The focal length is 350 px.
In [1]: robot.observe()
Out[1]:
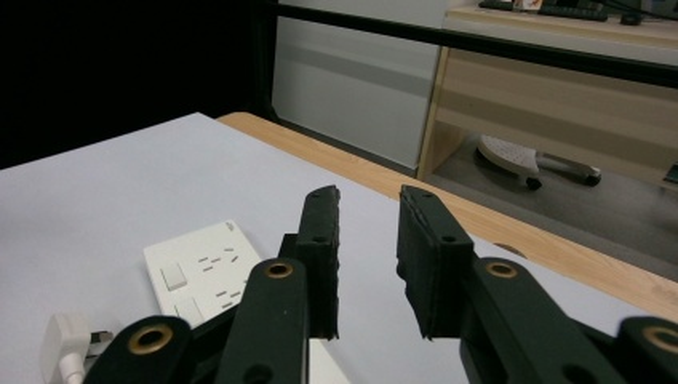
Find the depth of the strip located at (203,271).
Around 11.3 inches
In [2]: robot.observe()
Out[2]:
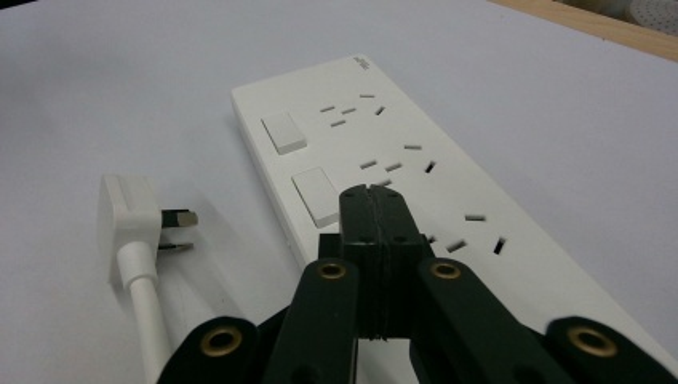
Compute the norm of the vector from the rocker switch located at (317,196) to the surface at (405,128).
Around 2.3 inches
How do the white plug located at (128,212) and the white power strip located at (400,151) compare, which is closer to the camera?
The white plug
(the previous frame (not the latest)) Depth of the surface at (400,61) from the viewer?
Around 55.9 inches
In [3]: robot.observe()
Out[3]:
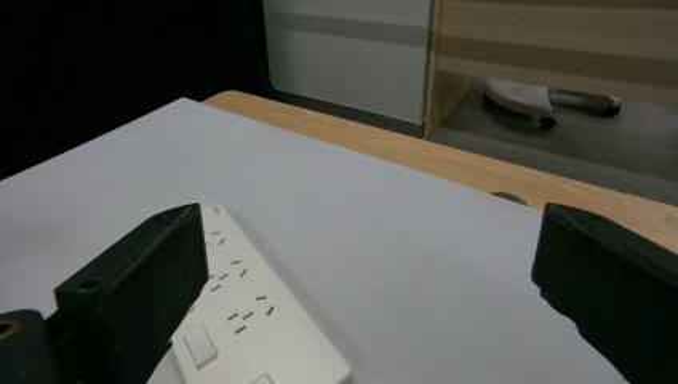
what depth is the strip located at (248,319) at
Around 9.5 inches
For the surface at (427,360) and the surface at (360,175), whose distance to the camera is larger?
The surface at (360,175)
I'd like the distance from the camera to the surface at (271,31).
Around 66.2 inches
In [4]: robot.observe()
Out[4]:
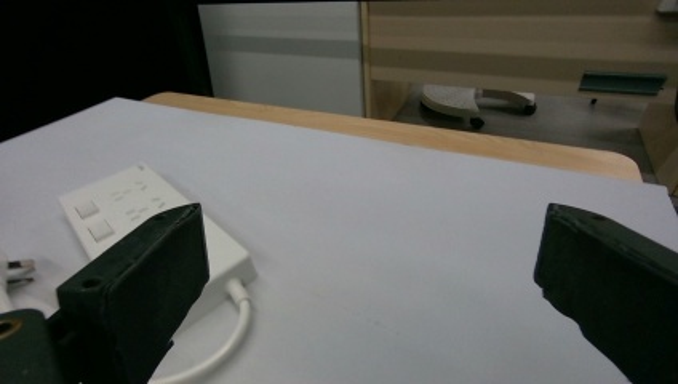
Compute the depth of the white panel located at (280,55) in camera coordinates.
Around 63.0 inches
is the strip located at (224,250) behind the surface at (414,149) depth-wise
Nope
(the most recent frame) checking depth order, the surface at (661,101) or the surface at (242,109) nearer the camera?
The surface at (242,109)
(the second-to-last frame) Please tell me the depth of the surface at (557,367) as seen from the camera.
Around 8.9 inches
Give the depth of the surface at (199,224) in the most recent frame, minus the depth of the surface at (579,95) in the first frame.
-41.4 inches
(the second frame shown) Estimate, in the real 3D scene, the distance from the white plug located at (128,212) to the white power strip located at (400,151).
Around 4.4 inches
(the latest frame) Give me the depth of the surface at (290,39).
Around 60.6 inches
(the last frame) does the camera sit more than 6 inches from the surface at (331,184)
Yep
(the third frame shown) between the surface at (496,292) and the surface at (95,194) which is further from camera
The surface at (95,194)
